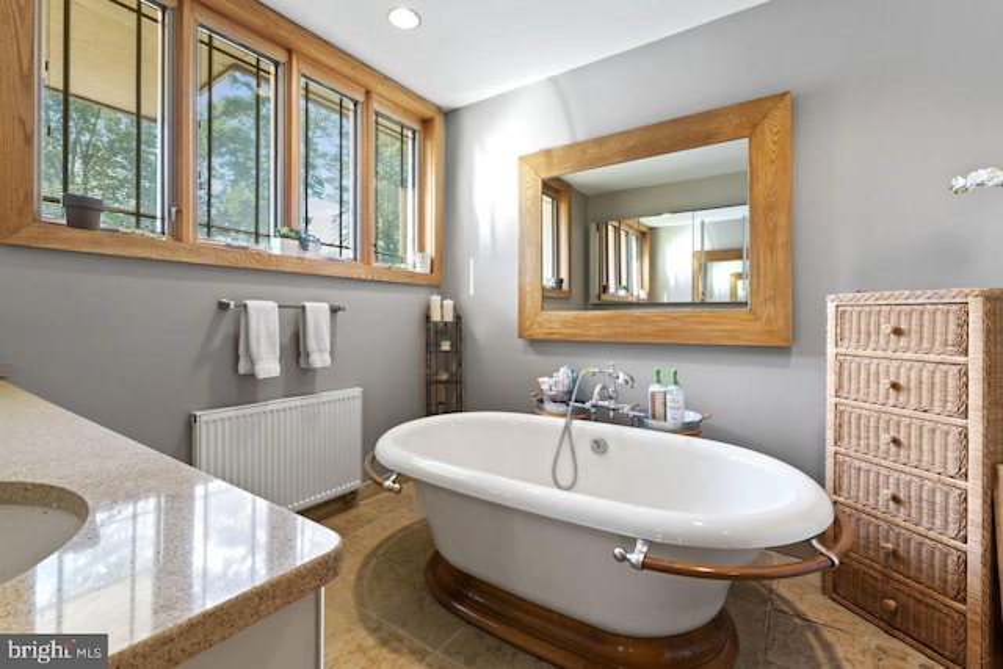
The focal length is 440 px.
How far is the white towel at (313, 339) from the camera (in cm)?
226.0
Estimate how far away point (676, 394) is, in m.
2.055
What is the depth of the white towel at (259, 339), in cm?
203.7
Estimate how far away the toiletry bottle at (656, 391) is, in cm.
212.5
